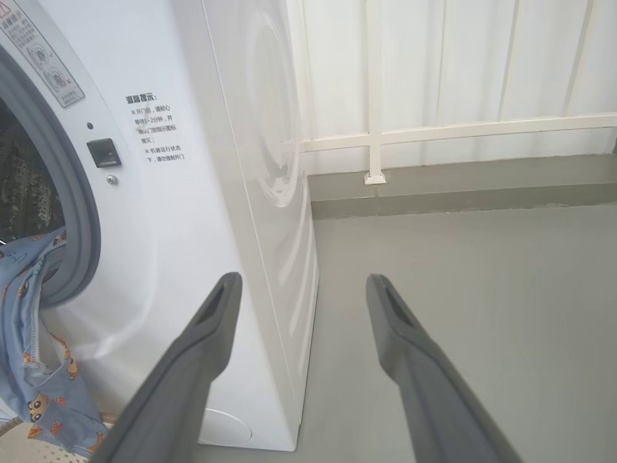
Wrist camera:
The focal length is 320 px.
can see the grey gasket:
Y
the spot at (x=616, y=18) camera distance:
90.2 centimetres
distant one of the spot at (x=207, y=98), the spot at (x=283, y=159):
the spot at (x=283, y=159)
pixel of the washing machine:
(x=173, y=226)
